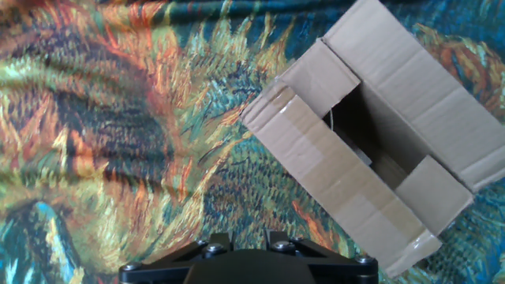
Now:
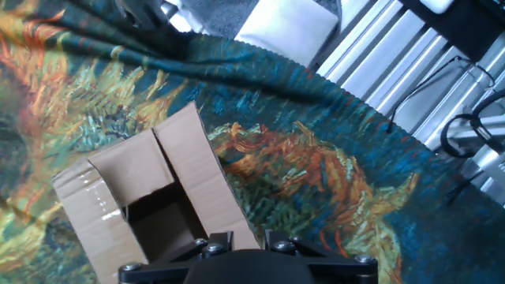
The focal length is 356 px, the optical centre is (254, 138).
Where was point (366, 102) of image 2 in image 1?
out of view
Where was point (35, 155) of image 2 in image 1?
[172, 133]
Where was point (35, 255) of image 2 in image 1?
[200, 229]
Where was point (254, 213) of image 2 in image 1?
hidden
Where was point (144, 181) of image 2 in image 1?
[330, 92]
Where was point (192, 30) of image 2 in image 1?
out of view
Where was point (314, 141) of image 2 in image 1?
[439, 38]
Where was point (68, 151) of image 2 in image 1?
[202, 120]
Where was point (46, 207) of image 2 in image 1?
[199, 178]
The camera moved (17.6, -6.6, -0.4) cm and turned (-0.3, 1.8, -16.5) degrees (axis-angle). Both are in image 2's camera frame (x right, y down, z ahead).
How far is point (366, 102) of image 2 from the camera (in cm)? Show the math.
Same point in image 1: out of view, so can't triangulate
Estimated depth ~ 49.4 cm
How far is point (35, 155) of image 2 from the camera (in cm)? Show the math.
Same point in image 1: (172, 133)
Lens distortion: small
With the camera's turn undone = (172, 133) rotated by (0.3, -1.8, 16.5) degrees = (165, 106)
Shift in x = 165 - 35 = 130 px
Pixels from centre = 165 - 254 = -89 px
Depth = (focal length * move right - pixels from centre * move ahead) / shift = (356 * 17.6 - (-89) * (-0.4)) / 130 = (6265.6 - 35.6) / 130 = 6230 / 130 = 47.9 cm
